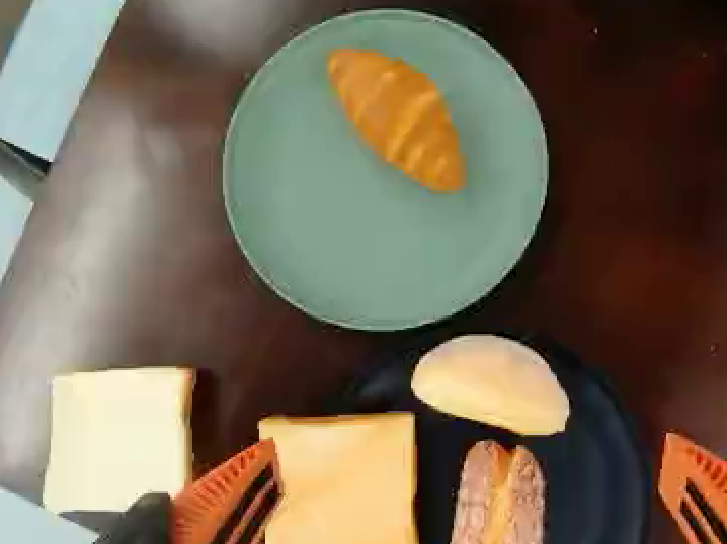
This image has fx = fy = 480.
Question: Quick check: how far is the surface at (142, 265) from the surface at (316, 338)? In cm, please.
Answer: Somewhere around 16.2 cm.

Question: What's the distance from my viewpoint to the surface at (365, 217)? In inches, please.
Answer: Approximately 16.8 in.

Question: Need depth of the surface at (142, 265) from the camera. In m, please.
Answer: It's 0.461 m away.

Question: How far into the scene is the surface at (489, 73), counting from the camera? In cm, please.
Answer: About 40.7 cm.

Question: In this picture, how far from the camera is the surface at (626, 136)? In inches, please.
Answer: 15.0 in.

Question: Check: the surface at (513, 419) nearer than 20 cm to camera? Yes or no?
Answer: no

